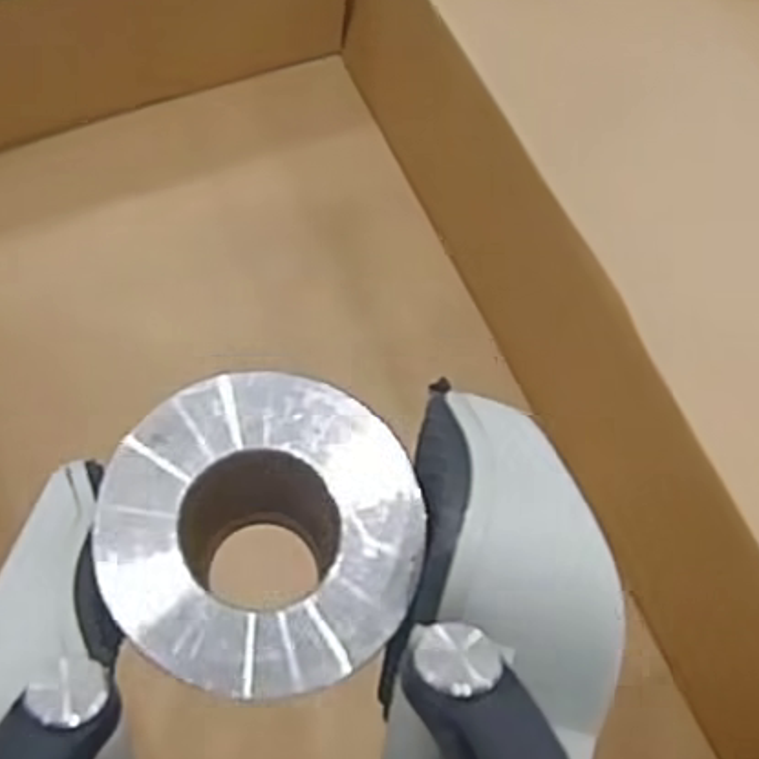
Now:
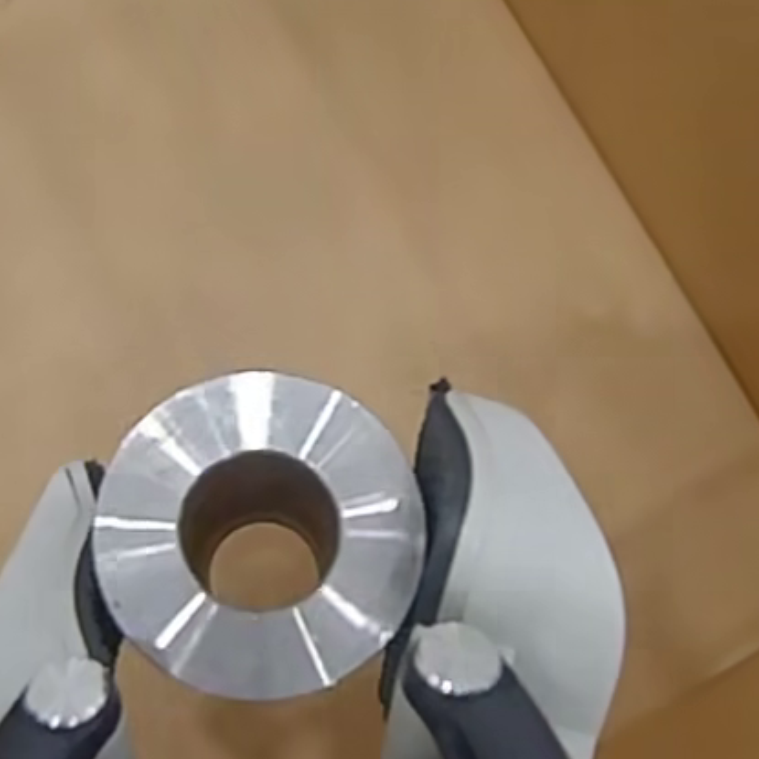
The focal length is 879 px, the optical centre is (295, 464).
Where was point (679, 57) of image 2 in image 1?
[610, 433]
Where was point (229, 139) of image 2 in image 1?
hidden
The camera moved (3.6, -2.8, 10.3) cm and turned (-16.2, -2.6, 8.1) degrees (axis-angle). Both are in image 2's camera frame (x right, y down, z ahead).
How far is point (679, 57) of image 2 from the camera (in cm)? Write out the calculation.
Same point in image 1: (610, 433)
Lens distortion: too large to triangulate
Estimated depth ≈ 14.5 cm
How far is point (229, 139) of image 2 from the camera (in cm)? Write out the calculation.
Same point in image 1: hidden, so can't triangulate
Estimated depth ≈ 18.5 cm
